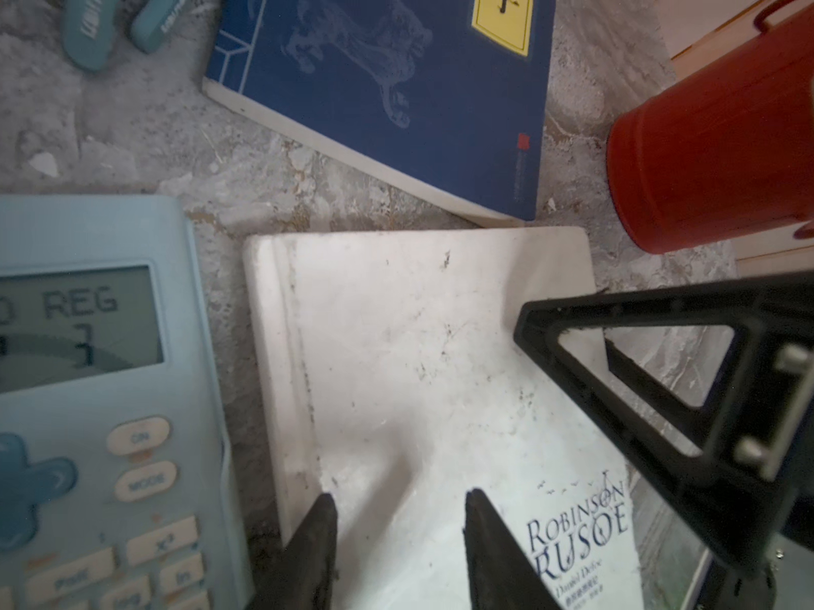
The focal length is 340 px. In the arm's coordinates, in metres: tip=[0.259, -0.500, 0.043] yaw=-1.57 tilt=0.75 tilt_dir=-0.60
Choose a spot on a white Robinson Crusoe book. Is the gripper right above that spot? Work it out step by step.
White Robinson Crusoe book: at (424, 370)
Going straight down, the gripper lands at: (379, 497)
Offset right in the image ≈ 0.016 m
Offset up in the image ≈ 0.035 m
Image right, in the arm's axes = (cos(yaw), sin(yaw)) = (cos(-1.57), sin(-1.57)) = (0.001, -1.000)
Image up, in the arm's axes = (-sin(yaw), cos(yaw)) = (1.000, 0.001)
Move = offset right × image right + offset up × image up = 0.016 × (0.001, -1.000) + 0.035 × (1.000, 0.001) = (0.035, -0.016) m
Target = tip + move = (0.259, -0.500) + (0.035, -0.016) = (0.294, -0.516) m
Length of the move = √(0.035² + (-0.016)²) = 0.038 m
Lined up (within 0.02 m)? 0.038 ≥ 0.02, so no
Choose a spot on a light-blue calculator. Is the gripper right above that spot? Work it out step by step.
Light-blue calculator: at (54, 395)
Going straight down, the gripper lands at: (379, 497)
Offset right in the image ≈ -0.077 m
Offset up in the image ≈ 0.032 m
Image right, in the arm's axes = (cos(yaw), sin(yaw)) = (cos(-1.57), sin(-1.57)) = (0.001, -1.000)
Image up, in the arm's axes = (-sin(yaw), cos(yaw)) = (1.000, 0.001)
Move = offset right × image right + offset up × image up = -0.077 × (0.001, -1.000) + 0.032 × (1.000, 0.001) = (0.032, 0.077) m
Target = tip + move = (0.259, -0.500) + (0.032, 0.077) = (0.291, -0.423) m
Length of the move = √(0.032² + 0.077²) = 0.083 m
Lined up (within 0.02 m)? 0.083 ≥ 0.02, so no
